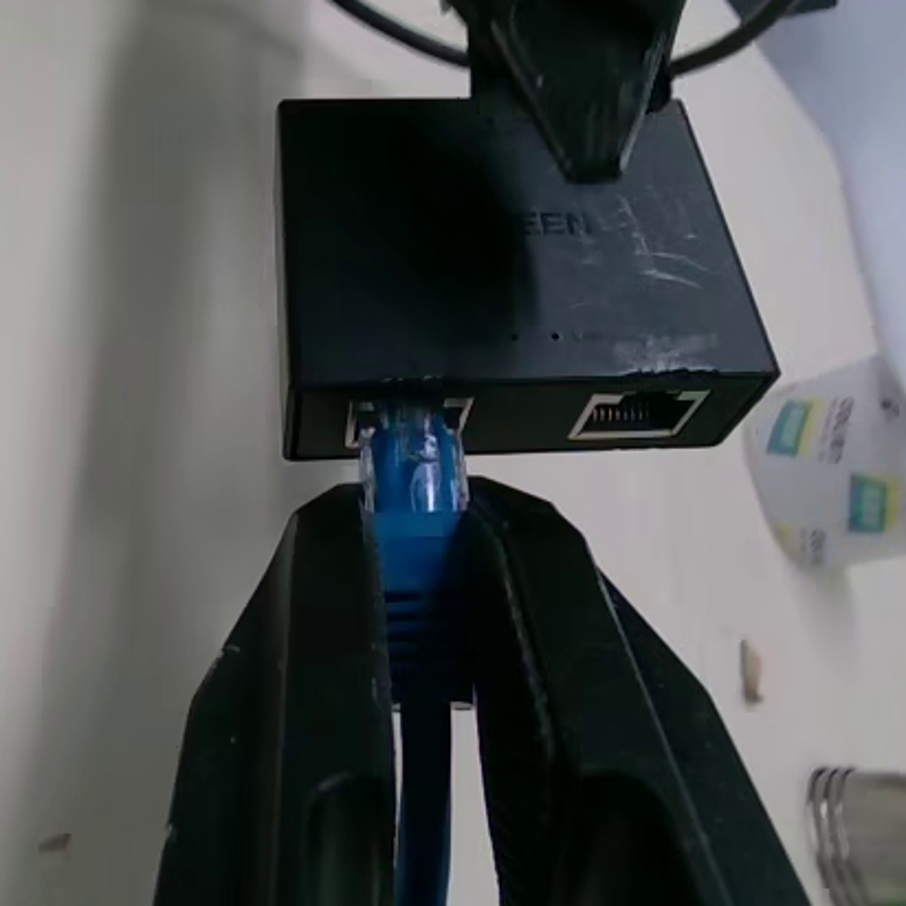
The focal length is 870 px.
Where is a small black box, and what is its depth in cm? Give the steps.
Pixel: (572, 315)
Edge pixels: (282, 281), (741, 268)
Size in the image = sqrt((741 - 282)^2 + (281 - 268)^2) = 459 px
Physical size: about 6.2 cm
Distance from the camera = focal length * physical size / size in the image = 870 * 6.2 / 459 = 11.8 cm
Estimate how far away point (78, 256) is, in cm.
18.3
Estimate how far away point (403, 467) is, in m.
0.099
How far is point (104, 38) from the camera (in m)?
0.208
